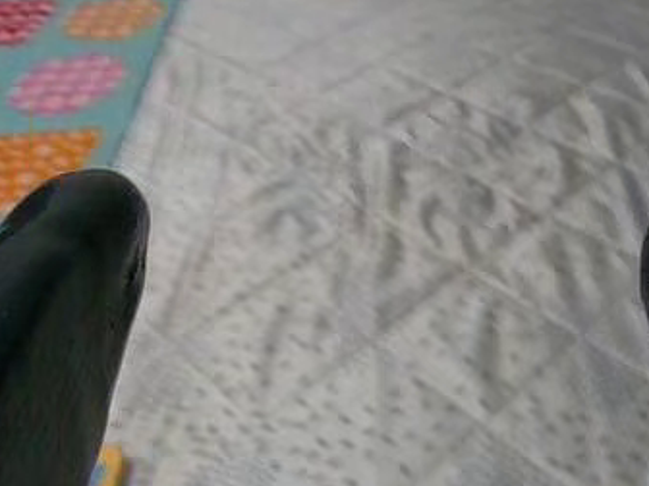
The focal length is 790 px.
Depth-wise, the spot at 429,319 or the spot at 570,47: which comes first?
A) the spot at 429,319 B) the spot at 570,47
A

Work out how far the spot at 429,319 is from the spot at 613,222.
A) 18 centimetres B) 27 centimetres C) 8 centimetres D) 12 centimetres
A

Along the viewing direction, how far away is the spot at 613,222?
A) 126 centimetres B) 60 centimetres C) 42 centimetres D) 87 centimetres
B

